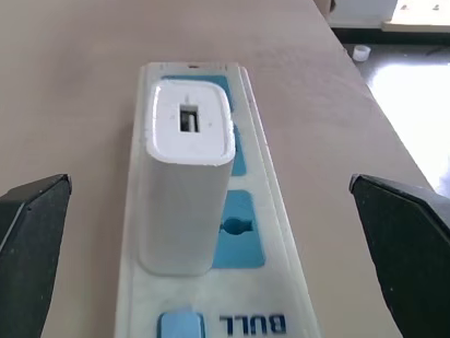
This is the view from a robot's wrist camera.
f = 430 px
The white charger at pixel x=188, y=153, length end to end?
A. 0.169 m B. 0.289 m C. 0.099 m D. 0.058 m
Answer: D
